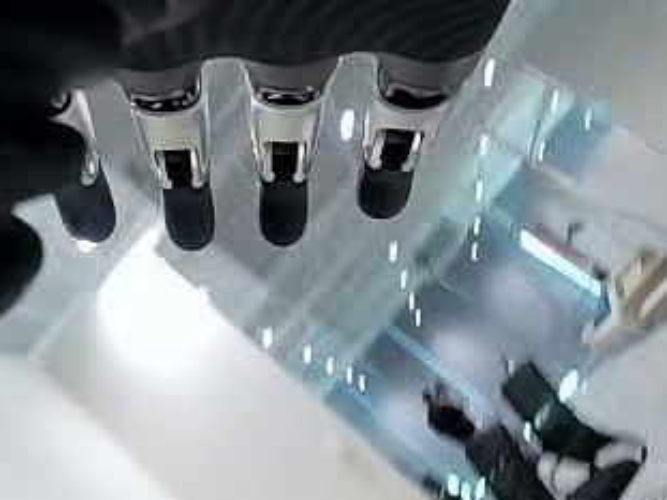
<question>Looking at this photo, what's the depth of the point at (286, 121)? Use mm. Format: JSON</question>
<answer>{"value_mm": 144}</answer>
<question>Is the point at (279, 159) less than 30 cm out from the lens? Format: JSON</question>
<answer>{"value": true}</answer>
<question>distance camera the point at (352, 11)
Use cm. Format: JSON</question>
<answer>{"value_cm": 7.9}</answer>
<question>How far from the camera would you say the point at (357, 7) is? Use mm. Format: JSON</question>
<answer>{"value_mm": 78}</answer>
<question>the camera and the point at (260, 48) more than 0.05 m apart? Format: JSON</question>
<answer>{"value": true}</answer>
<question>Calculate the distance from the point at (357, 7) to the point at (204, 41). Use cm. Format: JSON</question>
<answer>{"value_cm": 1.8}</answer>
